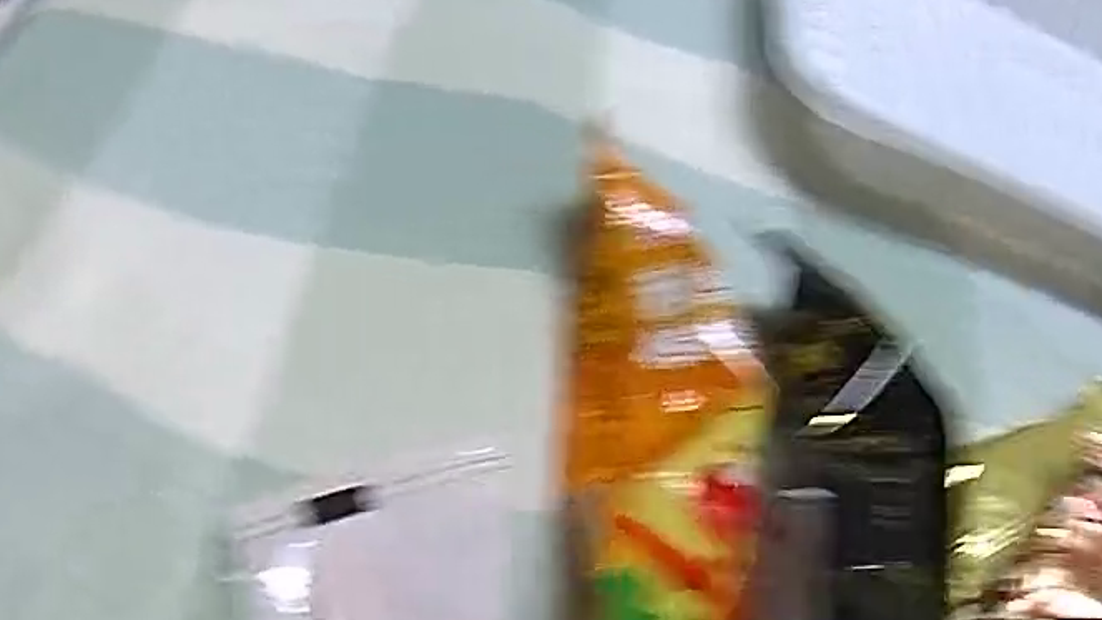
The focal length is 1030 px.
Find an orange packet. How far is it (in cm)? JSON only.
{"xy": [657, 409], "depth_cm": 16.1}
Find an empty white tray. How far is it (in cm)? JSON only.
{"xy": [1006, 93], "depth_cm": 30.0}
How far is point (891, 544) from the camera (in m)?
0.148
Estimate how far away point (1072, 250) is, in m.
0.220
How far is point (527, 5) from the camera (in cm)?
25.5
